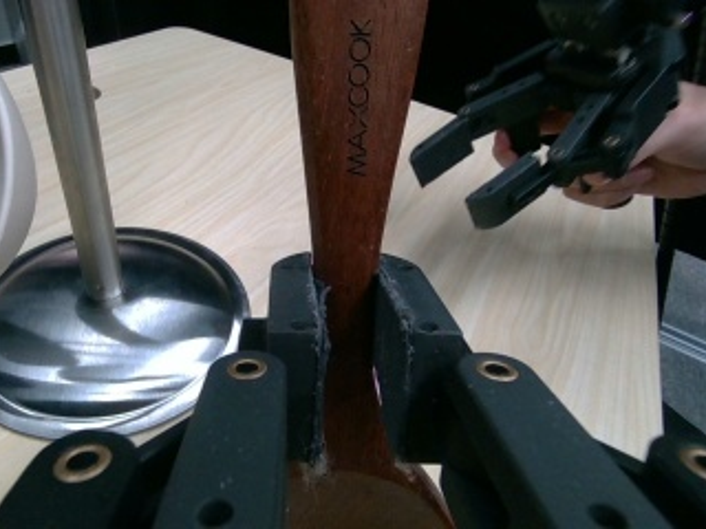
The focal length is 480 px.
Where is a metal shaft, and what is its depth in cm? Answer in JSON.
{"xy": [67, 38], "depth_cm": 16.2}
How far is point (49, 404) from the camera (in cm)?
21.4
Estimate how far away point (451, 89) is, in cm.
134.6
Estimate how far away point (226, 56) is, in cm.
57.8
